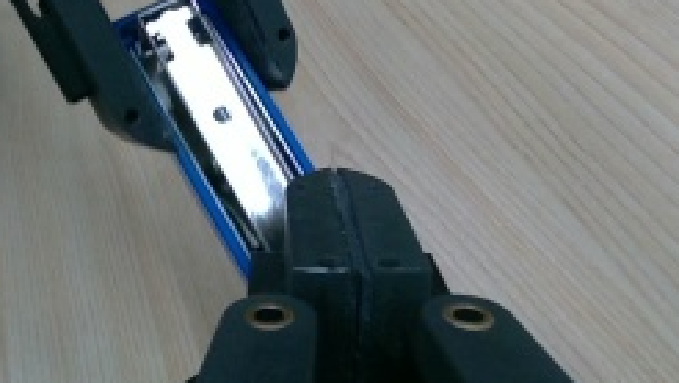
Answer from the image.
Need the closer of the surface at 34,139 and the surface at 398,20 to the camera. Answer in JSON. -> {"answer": "surface at 34,139"}
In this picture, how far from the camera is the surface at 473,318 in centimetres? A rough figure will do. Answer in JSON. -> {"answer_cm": 7}
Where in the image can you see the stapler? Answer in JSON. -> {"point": [233, 147]}
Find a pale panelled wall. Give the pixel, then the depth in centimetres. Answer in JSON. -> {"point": null, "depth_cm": null}
